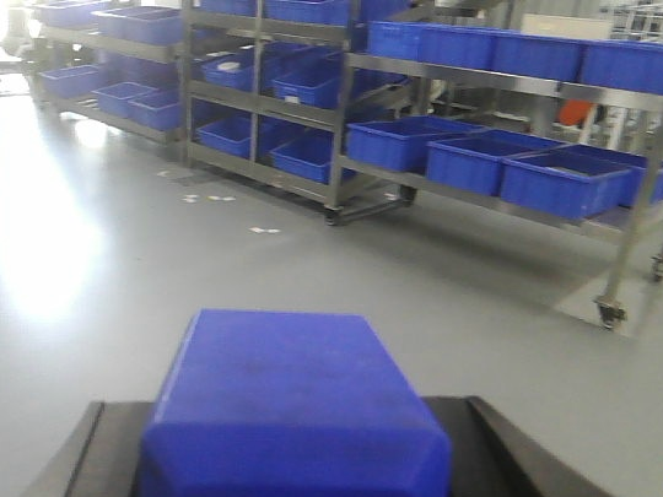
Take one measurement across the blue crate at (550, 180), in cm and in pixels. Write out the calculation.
Physical span: about 48.7 cm
Edge pixels: (505, 169), (621, 198)
Span in pixels = sqrt((621 - 505)^2 + (198 - 169)^2) = 120 px
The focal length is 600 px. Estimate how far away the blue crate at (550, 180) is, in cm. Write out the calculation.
Depth = focal length * physical span / span in pixels = 600 * 48.7 / 120 = 243.5 cm
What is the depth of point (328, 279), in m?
2.560
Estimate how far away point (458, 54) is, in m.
2.469
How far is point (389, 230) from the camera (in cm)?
313.1
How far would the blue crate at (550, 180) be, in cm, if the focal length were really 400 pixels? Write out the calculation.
Depth = focal length * physical span / span in pixels = 400 * 48.7 / 120 = 162.3 cm
